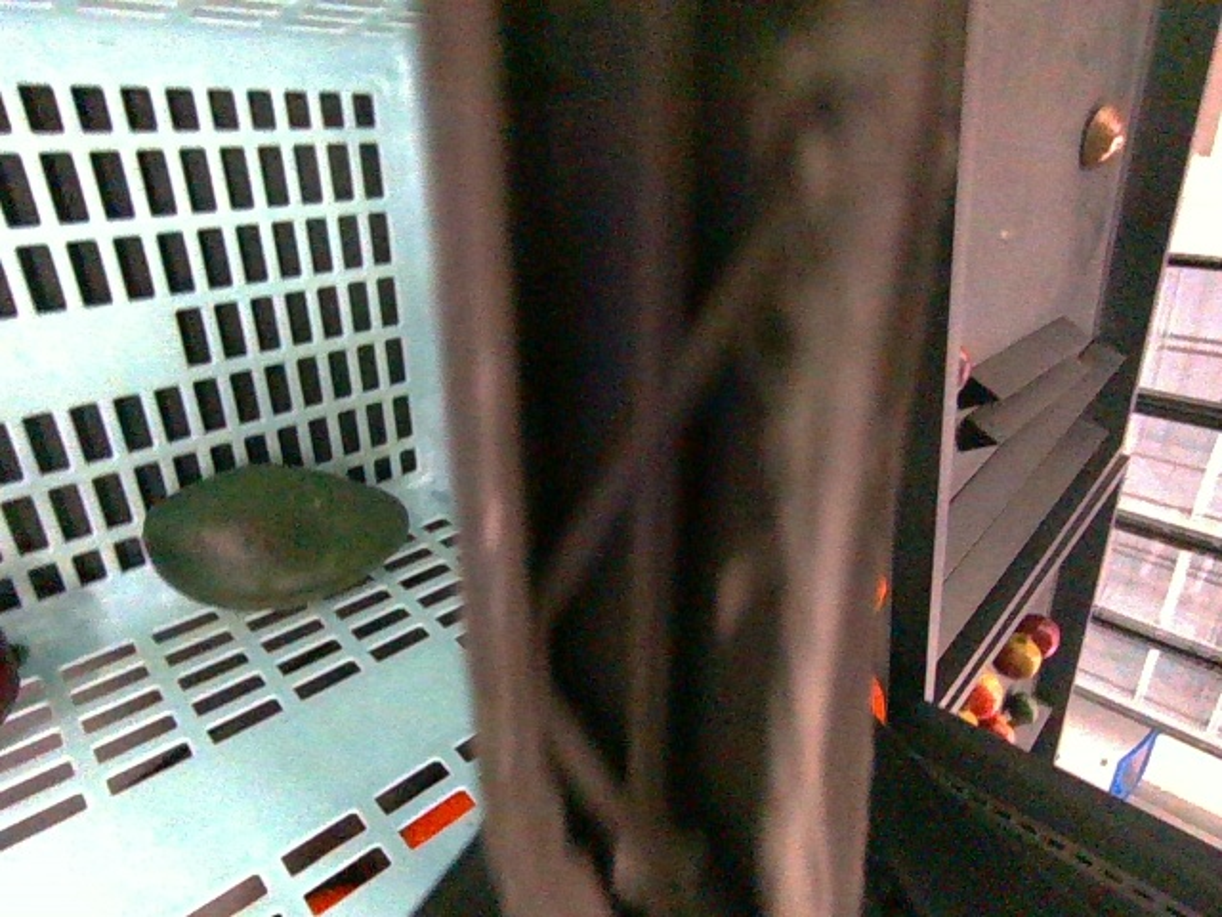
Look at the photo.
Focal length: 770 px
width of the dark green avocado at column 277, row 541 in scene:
2 in
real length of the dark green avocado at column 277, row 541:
4 in
